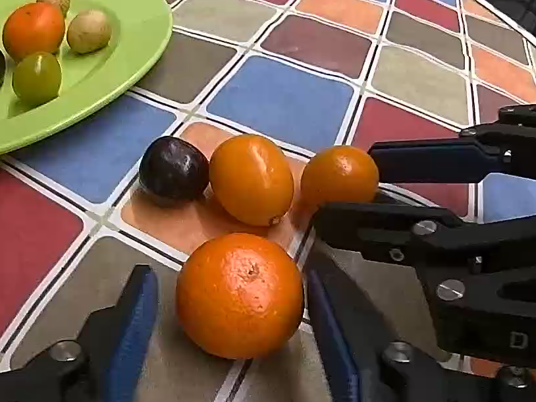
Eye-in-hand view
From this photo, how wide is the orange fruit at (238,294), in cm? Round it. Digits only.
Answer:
4
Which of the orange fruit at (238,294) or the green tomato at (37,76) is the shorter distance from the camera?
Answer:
orange fruit
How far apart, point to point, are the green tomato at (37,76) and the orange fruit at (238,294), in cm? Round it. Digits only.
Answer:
15
